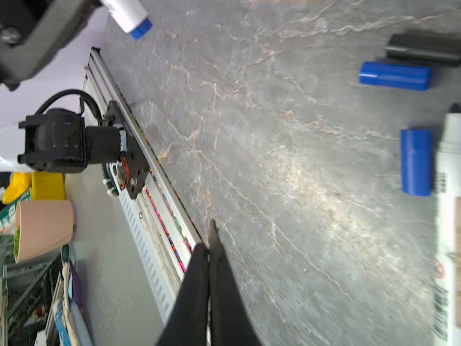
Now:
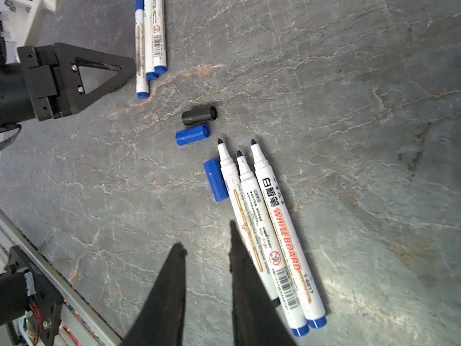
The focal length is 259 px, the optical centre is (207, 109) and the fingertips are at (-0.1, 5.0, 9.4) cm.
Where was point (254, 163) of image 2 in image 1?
out of view
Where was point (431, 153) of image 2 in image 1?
out of view
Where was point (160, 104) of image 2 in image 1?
[338, 7]
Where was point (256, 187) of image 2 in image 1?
out of view
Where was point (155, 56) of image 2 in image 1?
out of view
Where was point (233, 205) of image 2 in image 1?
[443, 216]
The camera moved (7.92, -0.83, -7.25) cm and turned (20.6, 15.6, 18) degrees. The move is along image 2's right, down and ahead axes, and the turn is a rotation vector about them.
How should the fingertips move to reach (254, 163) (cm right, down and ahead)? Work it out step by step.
Match in image 1: out of view, so can't triangulate
Estimated depth ≈ 21.0 cm
Right of the camera ≈ 3.8 cm
Down from the camera ≈ 4.1 cm
Offset = (right, down, depth) - fingertips = (3.8, 4.1, 21.0) - (-0.1, 5.0, 9.4) = (3.9, -0.9, 11.6) cm
Between the fingers? no
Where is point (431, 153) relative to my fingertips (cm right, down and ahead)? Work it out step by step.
Match in image 1: out of view, so can't triangulate
Estimated depth ≈ 15.3 cm
Right of the camera ≈ 13.2 cm
Down from the camera ≈ 2.4 cm
Offset = (right, down, depth) - fingertips = (13.2, 2.4, 15.3) - (-0.1, 5.0, 9.4) = (13.3, -2.6, 5.9) cm
Between the fingers? no
